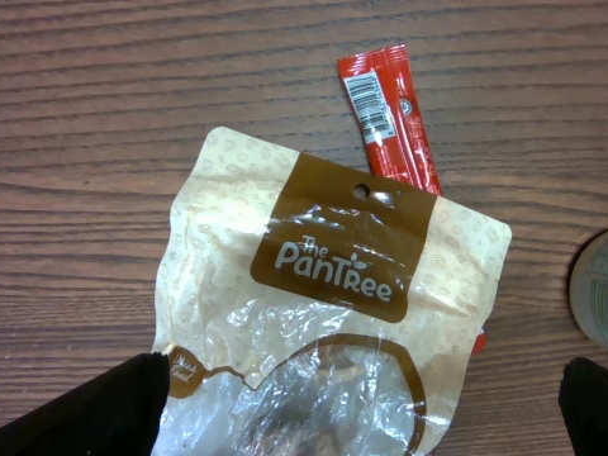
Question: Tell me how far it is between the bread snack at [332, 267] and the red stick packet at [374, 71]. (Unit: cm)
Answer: Approximately 9.5 cm.

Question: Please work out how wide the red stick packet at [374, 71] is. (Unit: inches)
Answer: It's about 1.2 in across.

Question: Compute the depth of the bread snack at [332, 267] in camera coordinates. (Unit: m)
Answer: Somewhere near 0.178 m.

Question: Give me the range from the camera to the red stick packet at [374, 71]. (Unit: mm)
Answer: Depth: 194 mm.

